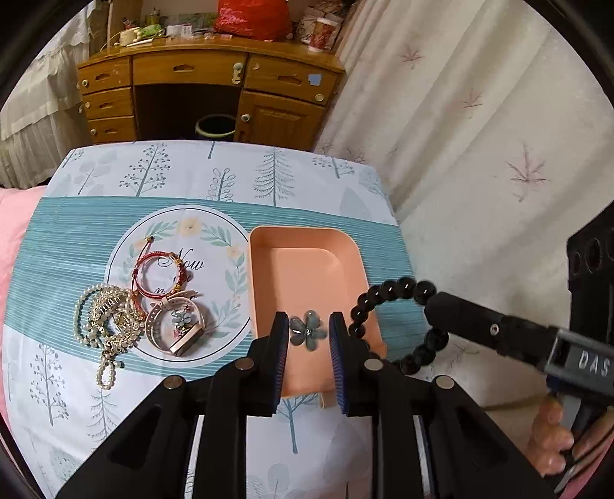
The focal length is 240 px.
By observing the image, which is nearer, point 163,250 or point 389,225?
point 163,250

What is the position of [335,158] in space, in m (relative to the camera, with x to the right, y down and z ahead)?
(0.058, -0.198, 0.427)

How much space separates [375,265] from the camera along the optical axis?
1.100 feet

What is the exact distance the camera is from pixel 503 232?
0.205 meters

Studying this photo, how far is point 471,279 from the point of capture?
10.27 inches

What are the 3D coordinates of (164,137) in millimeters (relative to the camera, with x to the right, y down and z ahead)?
(-809, -706, 1044)

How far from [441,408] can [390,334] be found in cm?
25.9

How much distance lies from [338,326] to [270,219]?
0.775 feet

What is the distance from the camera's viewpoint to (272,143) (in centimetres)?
93.7

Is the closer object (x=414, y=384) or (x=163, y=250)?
(x=414, y=384)

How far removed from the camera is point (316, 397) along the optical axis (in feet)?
0.746

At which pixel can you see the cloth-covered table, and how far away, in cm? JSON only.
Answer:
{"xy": [215, 177], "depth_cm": 32.3}

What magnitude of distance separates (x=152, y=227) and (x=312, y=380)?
269mm

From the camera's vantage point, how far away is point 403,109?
0.419m

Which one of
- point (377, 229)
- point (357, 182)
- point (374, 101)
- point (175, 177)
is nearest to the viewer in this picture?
point (175, 177)

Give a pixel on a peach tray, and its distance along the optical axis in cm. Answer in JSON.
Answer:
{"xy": [269, 246], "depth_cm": 28.4}

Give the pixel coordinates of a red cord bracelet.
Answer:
[161,276]

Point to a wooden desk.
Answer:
[207, 88]

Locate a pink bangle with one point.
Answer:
(180, 326)

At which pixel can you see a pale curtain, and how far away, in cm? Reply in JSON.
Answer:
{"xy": [480, 134], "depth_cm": 21.2}

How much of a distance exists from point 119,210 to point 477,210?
481mm

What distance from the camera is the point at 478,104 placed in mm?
248

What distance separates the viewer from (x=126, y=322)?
197 millimetres
